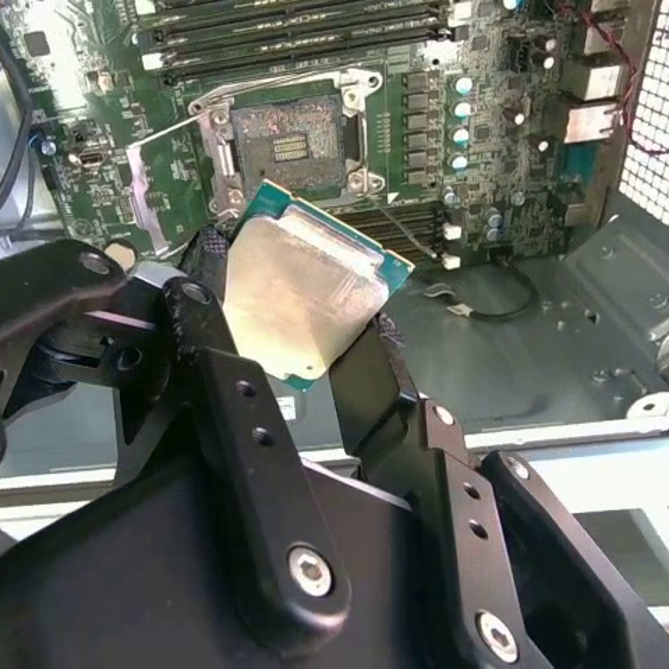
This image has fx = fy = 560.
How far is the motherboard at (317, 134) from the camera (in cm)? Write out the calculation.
Actual size: about 29.8 cm
Endpoints: (38, 134), (608, 134)
Size in pixels = 608 - 38 = 570 px
Depth = focal length * actual size / size in pixels = 560 * 29.8 / 570 = 29.3 cm
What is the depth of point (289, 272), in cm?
13.9
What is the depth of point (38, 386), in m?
0.10
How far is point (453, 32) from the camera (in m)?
0.26
